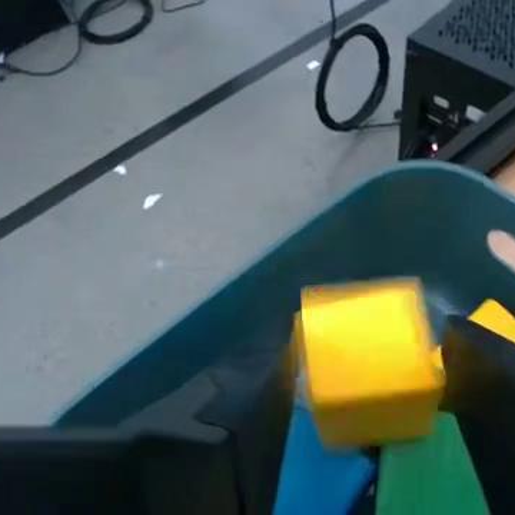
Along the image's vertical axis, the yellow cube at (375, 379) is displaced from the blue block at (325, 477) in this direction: up.
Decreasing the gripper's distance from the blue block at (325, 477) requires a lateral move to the left.
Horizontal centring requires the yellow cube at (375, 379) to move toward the left.
